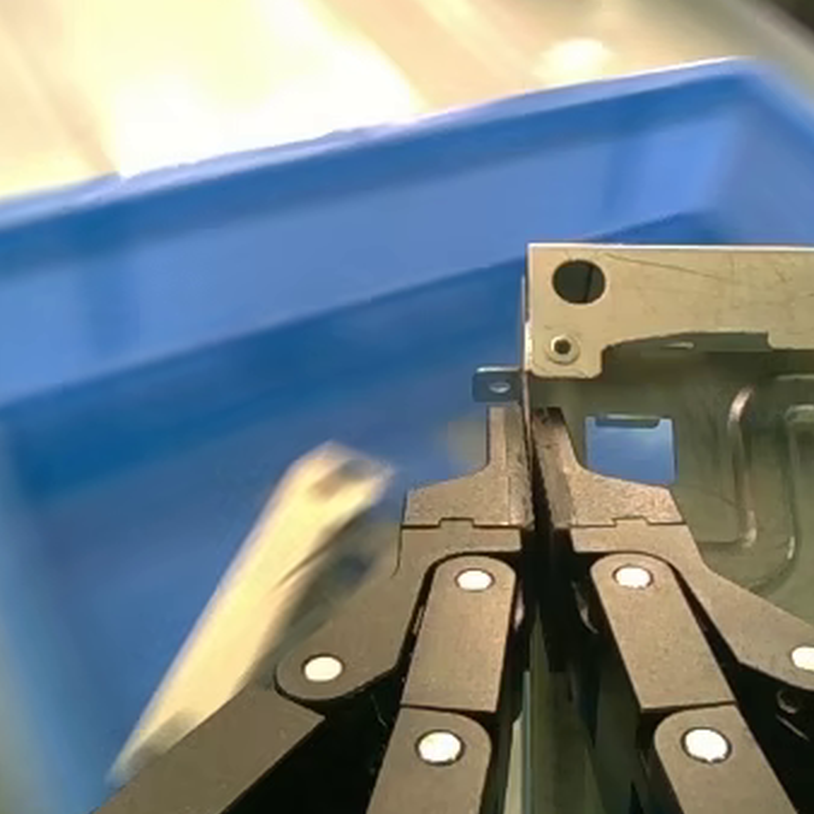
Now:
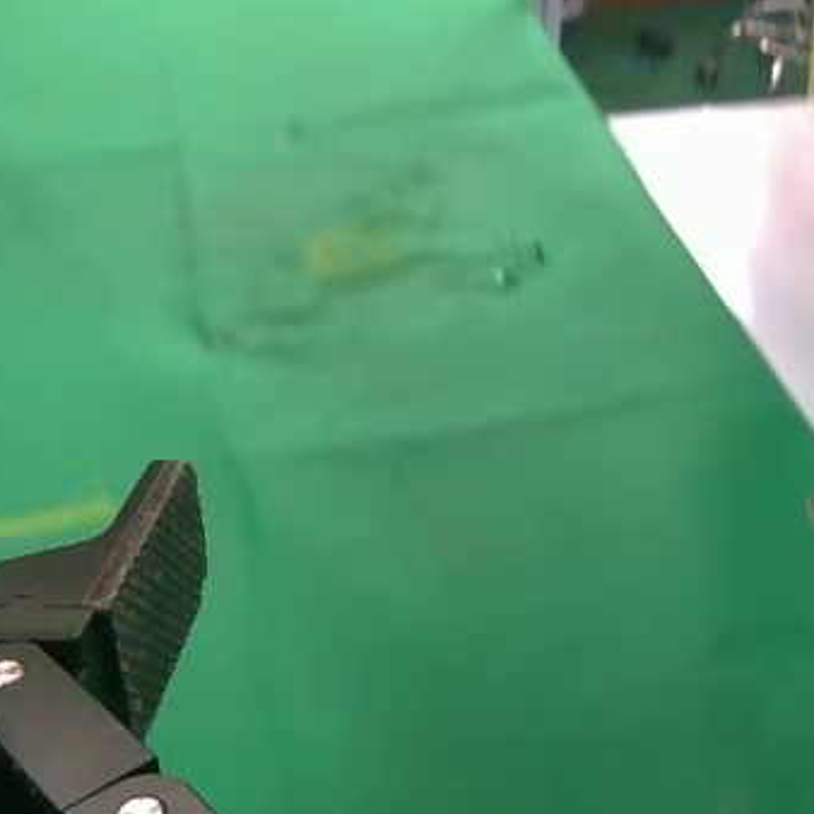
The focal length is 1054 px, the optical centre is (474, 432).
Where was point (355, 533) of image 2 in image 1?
out of view
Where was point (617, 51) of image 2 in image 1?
hidden
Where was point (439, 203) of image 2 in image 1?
out of view
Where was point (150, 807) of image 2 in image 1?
on the gripper
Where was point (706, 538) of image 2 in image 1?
out of view
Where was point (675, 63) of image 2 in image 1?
hidden
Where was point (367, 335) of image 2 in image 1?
out of view
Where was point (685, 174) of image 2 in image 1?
hidden
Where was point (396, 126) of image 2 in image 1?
out of view
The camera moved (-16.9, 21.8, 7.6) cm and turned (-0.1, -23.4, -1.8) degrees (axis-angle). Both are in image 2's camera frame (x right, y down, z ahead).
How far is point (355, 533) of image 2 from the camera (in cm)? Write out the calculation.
In image 1: out of view, so can't triangulate
Depth by eye ≈ 41.9 cm
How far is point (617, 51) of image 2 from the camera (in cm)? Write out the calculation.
In image 1: hidden, so can't triangulate
Depth by eye ≈ 263.7 cm
